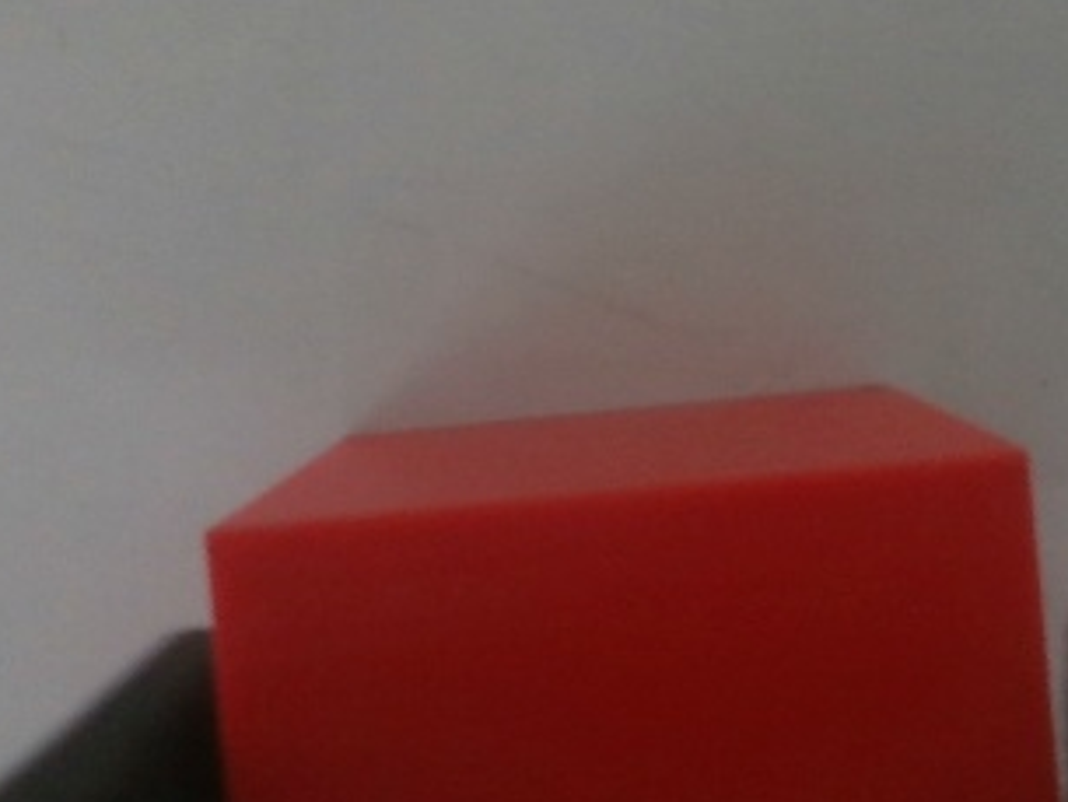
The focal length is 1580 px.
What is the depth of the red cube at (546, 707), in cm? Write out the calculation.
Actual span ≈ 5.3 cm
Edges: (226, 734), (1046, 667)
Span in the image = sqrt((1046 - 226)^2 + (734 - 667)^2) = 823 px
Distance = focal length * actual span / span in the image = 1580 * 5.3 / 823 = 10.2 cm
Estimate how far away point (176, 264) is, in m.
0.147
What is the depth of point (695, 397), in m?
0.148
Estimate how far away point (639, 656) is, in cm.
10.1
